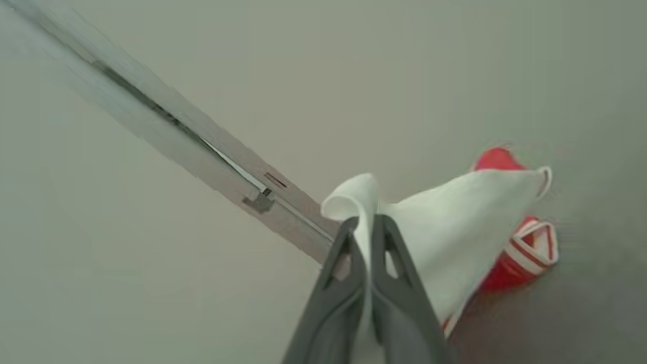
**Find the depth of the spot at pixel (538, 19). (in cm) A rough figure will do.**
47 cm

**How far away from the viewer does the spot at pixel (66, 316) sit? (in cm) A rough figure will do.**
55 cm

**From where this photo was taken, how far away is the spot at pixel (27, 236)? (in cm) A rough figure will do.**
51 cm

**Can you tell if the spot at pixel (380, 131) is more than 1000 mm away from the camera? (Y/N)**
N

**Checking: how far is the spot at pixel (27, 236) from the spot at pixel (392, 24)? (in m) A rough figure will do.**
0.51 m

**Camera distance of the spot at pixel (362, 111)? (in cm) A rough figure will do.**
49 cm

